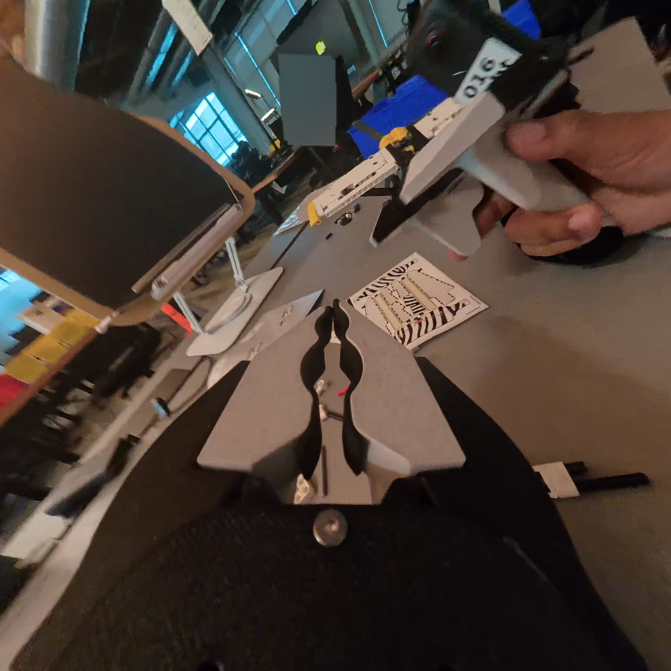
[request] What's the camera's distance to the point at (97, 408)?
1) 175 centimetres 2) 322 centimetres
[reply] 2
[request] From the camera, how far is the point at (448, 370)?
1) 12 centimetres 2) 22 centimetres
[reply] 2
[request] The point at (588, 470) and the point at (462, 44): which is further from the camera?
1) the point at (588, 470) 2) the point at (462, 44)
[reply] 2
